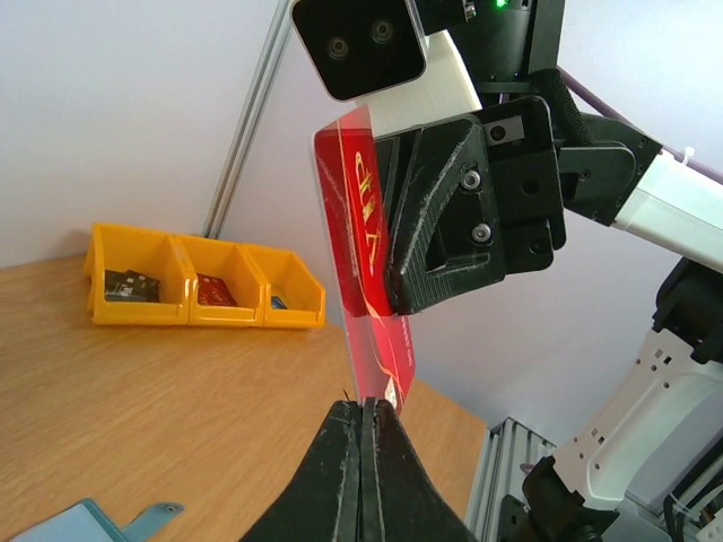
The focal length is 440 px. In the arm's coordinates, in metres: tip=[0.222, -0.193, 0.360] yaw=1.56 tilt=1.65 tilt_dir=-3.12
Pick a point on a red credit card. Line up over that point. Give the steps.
Red credit card: pixel (380, 335)
Going straight down, the gripper lands at: (360, 424)
Gap right in the image ≈ 0.001 m
Gap up in the image ≈ 0.021 m
Image right, in the arm's axes = (cos(yaw), sin(yaw)) = (cos(1.56), sin(1.56)) = (0.011, 1.000)
Image up, in the arm's axes = (-sin(yaw), cos(yaw)) = (-1.000, 0.011)
Move = gap right × image right + gap up × image up = 0.001 × (0.011, 1.000) + 0.021 × (-1.000, 0.011) = (-0.021, 0.001) m
Target = tip + move = (0.222, -0.193) + (-0.021, 0.001) = (0.201, -0.192) m
Distance to move = √((-0.021)² + 0.001²) = 0.021 m
Lined up already (within 0.02 m)? 0.021 ≥ 0.02, so no
